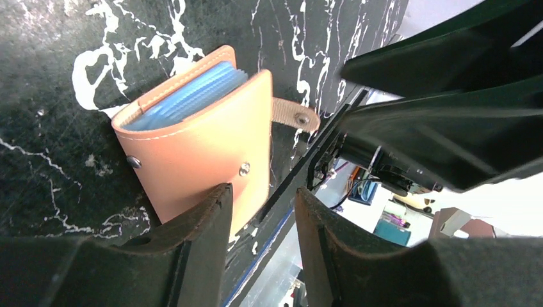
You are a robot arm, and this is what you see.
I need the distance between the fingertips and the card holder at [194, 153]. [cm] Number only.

4.7

